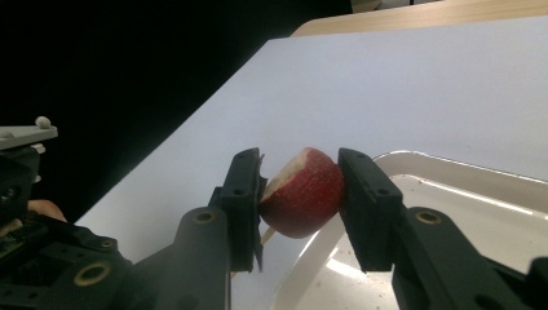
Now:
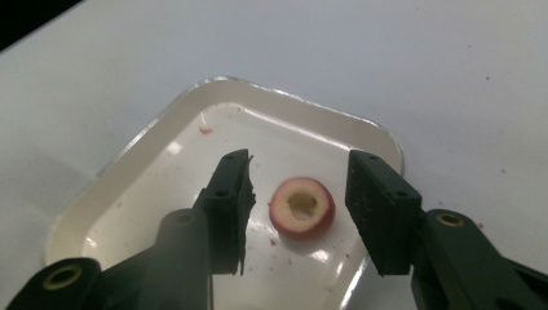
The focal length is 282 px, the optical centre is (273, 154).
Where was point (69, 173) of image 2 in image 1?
hidden
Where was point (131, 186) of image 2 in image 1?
[324, 264]
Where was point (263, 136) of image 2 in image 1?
[460, 212]
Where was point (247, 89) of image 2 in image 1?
[430, 162]
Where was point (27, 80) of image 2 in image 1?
[198, 157]
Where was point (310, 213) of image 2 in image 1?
out of view
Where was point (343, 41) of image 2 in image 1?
[524, 97]
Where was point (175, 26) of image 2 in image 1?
[316, 98]
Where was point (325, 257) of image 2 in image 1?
out of view
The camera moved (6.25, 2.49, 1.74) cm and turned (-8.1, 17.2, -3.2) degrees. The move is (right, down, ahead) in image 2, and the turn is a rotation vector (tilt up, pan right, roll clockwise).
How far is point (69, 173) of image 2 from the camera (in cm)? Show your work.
In image 1: hidden, so can't triangulate
Depth by eye ≈ 19.8 cm
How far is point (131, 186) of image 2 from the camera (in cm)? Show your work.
In image 1: (324, 264)
Lens distortion: small
With the camera's turn undone = (324, 264) rotated by (8.1, -17.2, 3.2) degrees = (233, 220)
Parallax in x = 233 - 131 = 102 px
Pixels from centre = 233 - 273 = -40 px
Depth = (focal length × move right - pixels from centre × move ahead) / parallax = (282 × 6.25 - (-40) × 1.74) / 102 = (1762.5 - (-69.6)) / 102 = 1832.1 / 102 = 18.0 cm
